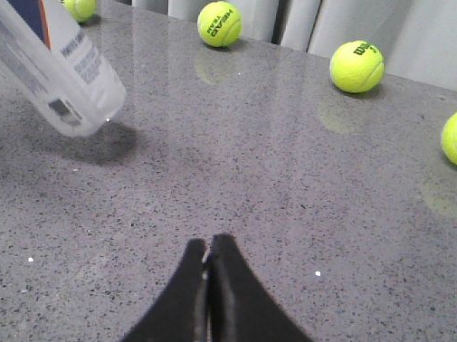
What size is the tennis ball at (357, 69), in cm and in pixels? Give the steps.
True size ≈ 6.6 cm
Edges: (357, 41), (357, 92)
Apparent size = 92 - 41 = 51 px
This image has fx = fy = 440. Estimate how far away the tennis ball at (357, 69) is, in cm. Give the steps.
Depth = focal length · true size / apparent size = 440 · 6.6 / 51 = 56.9 cm
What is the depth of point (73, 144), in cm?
44.2
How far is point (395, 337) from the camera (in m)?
0.304
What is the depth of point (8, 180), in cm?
38.9
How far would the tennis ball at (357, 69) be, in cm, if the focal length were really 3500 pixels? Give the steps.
Depth = focal length · true size / apparent size = 3500 · 6.6 / 51 = 452.9 cm
